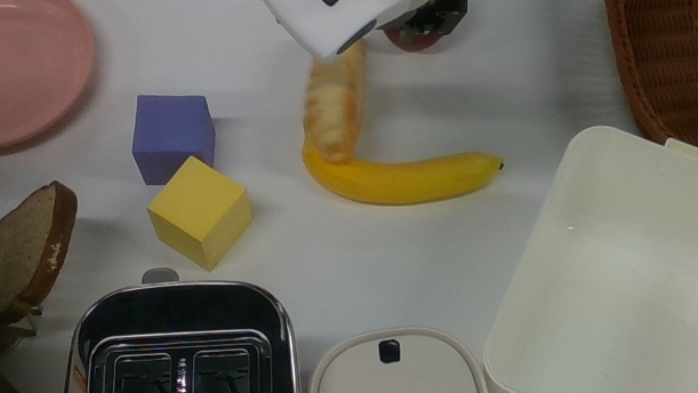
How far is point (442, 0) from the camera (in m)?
0.74
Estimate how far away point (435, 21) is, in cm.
79.0
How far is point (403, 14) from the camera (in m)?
0.69
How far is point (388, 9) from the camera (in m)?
0.63
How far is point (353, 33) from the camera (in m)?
0.63
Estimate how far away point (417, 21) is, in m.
0.79
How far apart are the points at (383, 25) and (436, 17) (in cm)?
9.7
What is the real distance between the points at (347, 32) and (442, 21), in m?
0.16
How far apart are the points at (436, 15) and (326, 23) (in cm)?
18.7
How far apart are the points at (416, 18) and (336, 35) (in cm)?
16.8
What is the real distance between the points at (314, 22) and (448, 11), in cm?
15.5
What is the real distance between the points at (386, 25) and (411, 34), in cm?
10.1
